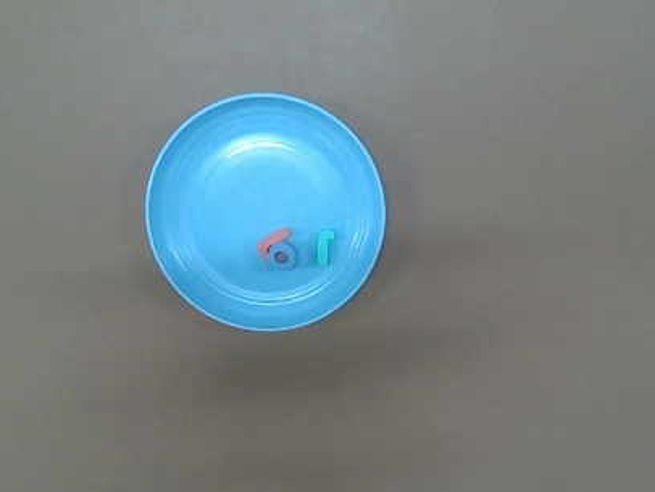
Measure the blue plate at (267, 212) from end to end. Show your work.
Physical size ≈ 19.6 cm
Edge pixels: (146, 212), (384, 212)
Apparent size = 384 − 146 = 238 px
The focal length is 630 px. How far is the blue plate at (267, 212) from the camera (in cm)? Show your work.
Depth = focal length × physical size ÷ apparent size = 630 × 19.6 ÷ 238 = 51.9 cm
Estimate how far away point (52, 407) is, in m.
0.58
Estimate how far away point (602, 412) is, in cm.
58.9
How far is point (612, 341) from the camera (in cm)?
57.1
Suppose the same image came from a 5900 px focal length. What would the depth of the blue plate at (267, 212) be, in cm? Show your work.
Depth = focal length × physical size ÷ apparent size = 5900 × 19.6 ÷ 238 = 485.9 cm
